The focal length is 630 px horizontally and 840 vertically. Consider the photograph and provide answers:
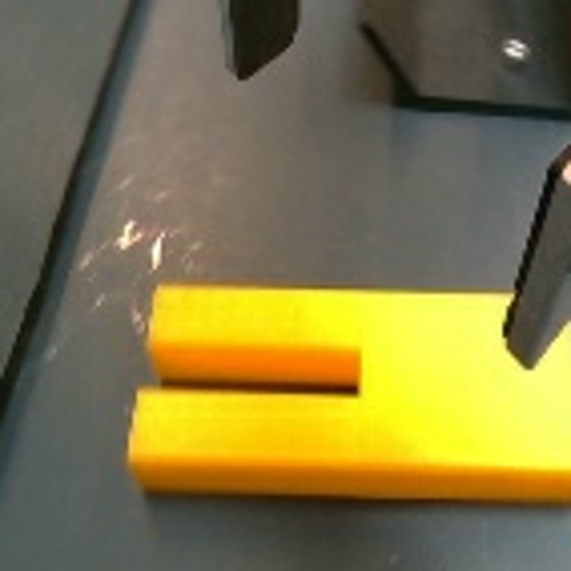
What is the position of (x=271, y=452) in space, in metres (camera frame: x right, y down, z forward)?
(-0.004, 0.040, 0.203)

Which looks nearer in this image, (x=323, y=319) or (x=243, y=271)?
(x=323, y=319)

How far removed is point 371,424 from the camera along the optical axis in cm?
20.5

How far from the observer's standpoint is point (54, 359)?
0.249 meters

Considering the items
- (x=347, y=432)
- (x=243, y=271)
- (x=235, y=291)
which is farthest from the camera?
(x=243, y=271)

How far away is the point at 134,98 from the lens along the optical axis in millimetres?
312

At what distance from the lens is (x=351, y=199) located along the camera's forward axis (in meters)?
0.275

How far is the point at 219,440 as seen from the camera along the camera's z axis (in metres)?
0.206

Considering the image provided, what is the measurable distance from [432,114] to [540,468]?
145mm

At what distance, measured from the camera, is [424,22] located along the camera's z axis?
0.313 metres

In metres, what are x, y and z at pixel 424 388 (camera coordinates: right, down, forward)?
(0.047, 0.026, 0.209)

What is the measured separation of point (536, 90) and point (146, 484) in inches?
8.46

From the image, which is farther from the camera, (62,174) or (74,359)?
(62,174)

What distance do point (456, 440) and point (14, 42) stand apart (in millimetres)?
219

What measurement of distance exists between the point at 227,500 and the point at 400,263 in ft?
0.327

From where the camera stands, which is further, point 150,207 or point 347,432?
point 150,207

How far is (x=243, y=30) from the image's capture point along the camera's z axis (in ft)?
0.492

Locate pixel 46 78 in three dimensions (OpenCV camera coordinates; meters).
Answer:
(-0.103, -0.067, 0.283)

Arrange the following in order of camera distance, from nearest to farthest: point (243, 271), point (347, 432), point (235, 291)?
point (347, 432) → point (235, 291) → point (243, 271)

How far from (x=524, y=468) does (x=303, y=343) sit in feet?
0.261

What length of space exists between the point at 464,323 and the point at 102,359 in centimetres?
13.6

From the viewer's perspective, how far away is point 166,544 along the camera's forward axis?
0.213m

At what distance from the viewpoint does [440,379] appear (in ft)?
0.688
